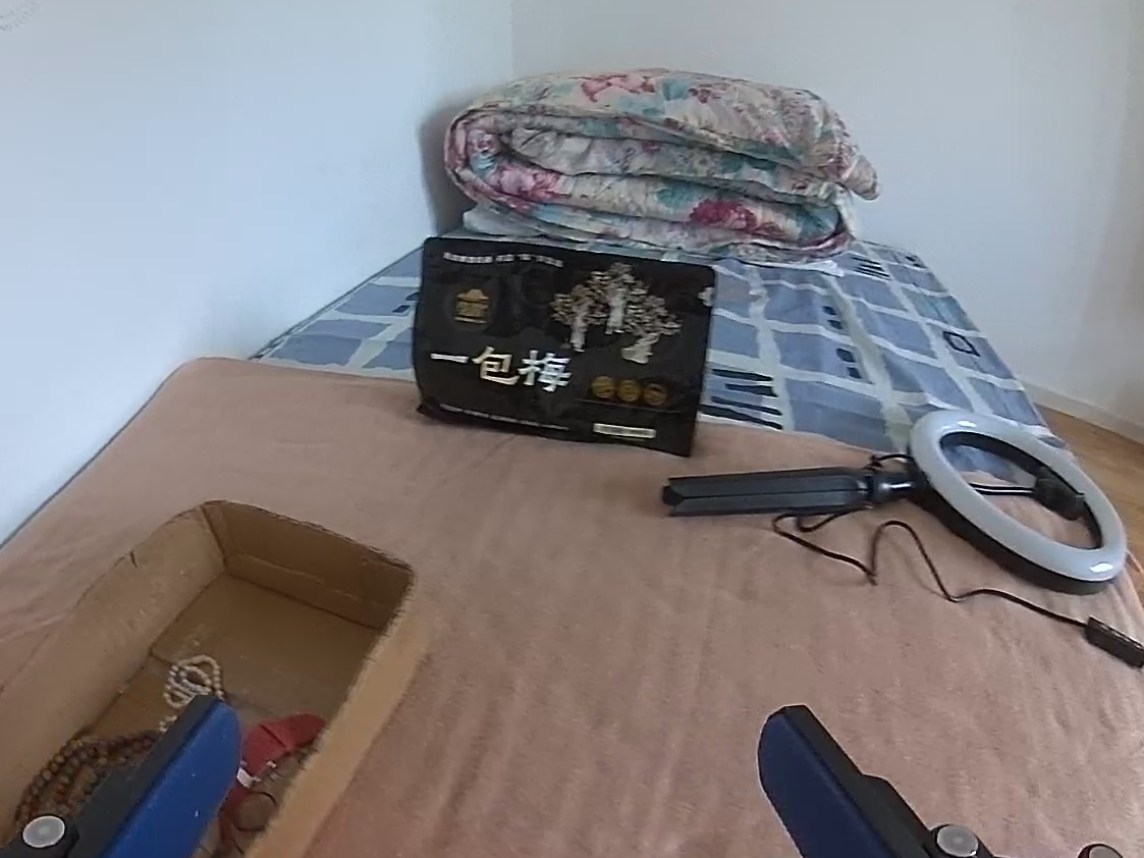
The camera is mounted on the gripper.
1. Which horizontal direction should the open cardboard box at (378, 657) be moved so that it is in the centre of the image, not off to one side?
1) left
2) right
2
2. Which way must the black snack bag at (566, 346) move to reach the open cardboard box at (378, 657), left or right?
1) left
2) right
1
3. Considering only width, is the black snack bag at (566, 346) too wide to pass between fingers opened to 20 centimeters?
1) No
2) Yes
1
4. As seen in the frame, should the open cardboard box at (378, 657) be carried up or down to reach the black snack bag at (566, 346)?
1) down
2) up
2
